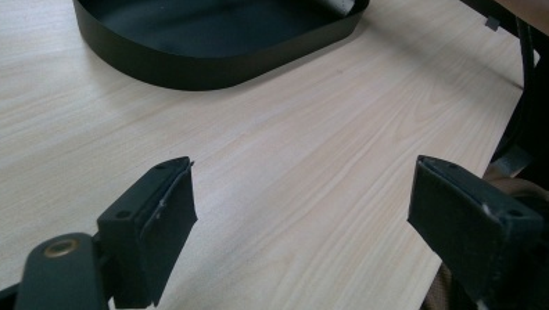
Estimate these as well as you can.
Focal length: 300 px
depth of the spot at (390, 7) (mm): 399
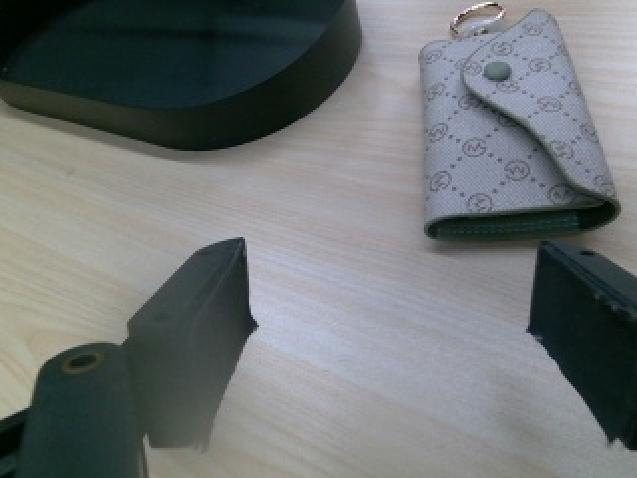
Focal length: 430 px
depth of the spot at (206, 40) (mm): 287
